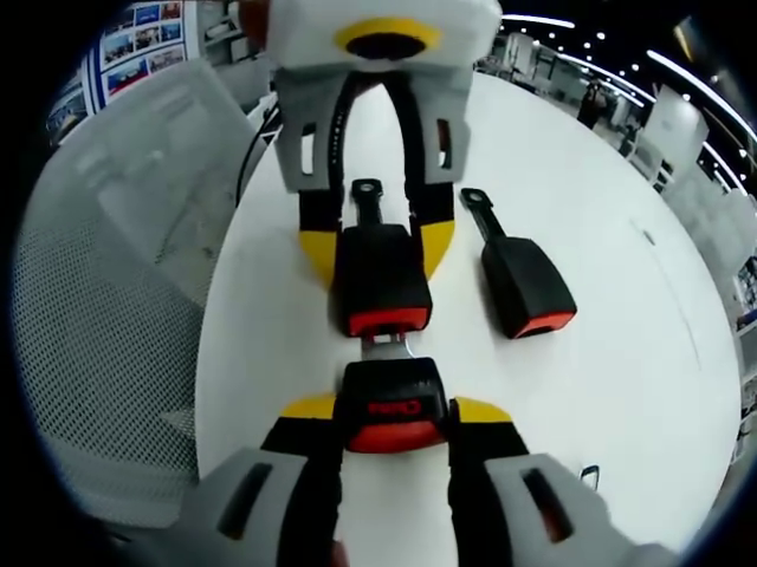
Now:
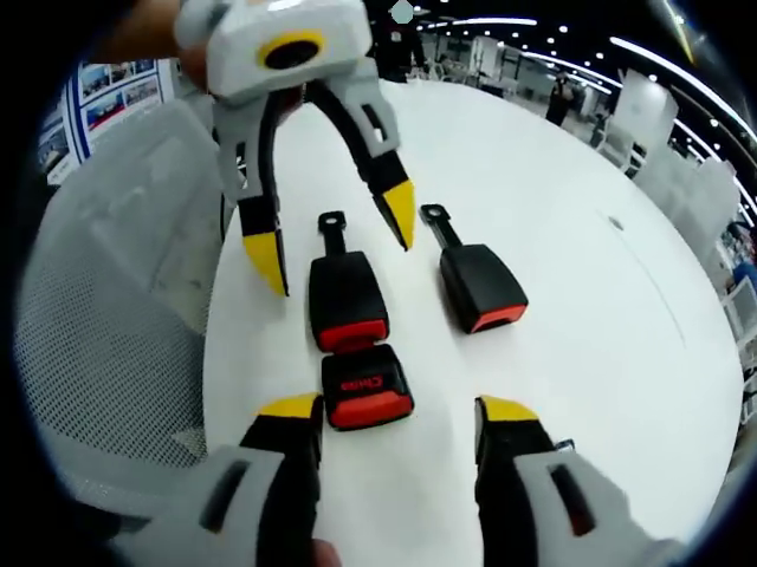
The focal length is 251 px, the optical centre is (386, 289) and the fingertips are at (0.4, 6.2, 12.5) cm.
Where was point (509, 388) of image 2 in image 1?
[547, 403]
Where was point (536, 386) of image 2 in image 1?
[574, 402]
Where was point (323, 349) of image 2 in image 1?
[349, 334]
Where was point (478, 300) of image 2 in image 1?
[529, 303]
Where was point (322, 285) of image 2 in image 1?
[352, 259]
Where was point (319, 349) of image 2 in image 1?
[345, 333]
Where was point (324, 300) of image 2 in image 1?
[355, 278]
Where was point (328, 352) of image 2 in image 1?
[354, 338]
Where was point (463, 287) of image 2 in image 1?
[512, 286]
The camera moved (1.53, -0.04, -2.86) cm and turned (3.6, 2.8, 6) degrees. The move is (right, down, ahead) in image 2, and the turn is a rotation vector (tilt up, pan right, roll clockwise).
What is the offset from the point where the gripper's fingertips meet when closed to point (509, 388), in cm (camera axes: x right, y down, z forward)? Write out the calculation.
In image 1: (547, 403)
Lens distortion: too large to triangulate
Depth ≈ 15.4 cm
Right of the camera ≈ 8.8 cm
Down from the camera ≈ 7.1 cm
Offset = (right, down, depth) - fingertips = (8.8, 7.1, 15.4) - (0.4, 6.2, 12.5) = (8.4, 0.9, 2.9) cm
Between the fingers? no
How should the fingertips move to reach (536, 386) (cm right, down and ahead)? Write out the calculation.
In image 1: (574, 402)
Lens distortion: too large to triangulate
Depth ≈ 15.3 cm
Right of the camera ≈ 11.2 cm
Down from the camera ≈ 7.3 cm
Offset = (right, down, depth) - fingertips = (11.2, 7.3, 15.3) - (0.4, 6.2, 12.5) = (10.8, 1.1, 2.8) cm
Between the fingers? no
